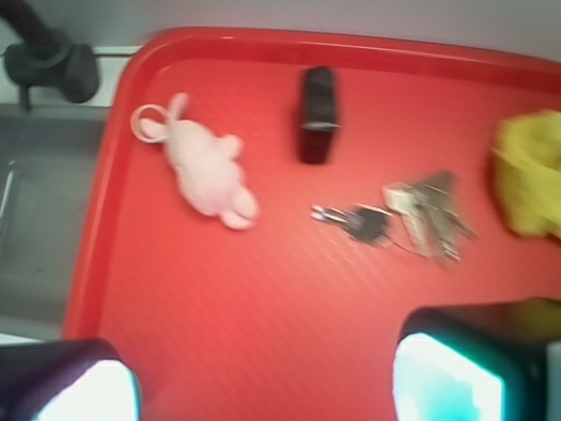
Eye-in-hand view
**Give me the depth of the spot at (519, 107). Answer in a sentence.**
From the viewpoint of this photo, the spot at (519, 107) is 25.6 cm away.

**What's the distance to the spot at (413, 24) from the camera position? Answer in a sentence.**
The range from the camera to the spot at (413, 24) is 24.4 cm.

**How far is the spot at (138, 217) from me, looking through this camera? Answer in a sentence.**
The spot at (138, 217) has a depth from the camera of 23.7 cm.

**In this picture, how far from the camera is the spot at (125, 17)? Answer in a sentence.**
The spot at (125, 17) lies at roughly 25.5 cm from the camera.

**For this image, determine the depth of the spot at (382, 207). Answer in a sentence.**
Measured from the camera, the spot at (382, 207) is 23.7 cm away.

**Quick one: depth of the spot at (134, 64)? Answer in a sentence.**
The camera is separated from the spot at (134, 64) by 25.7 cm.

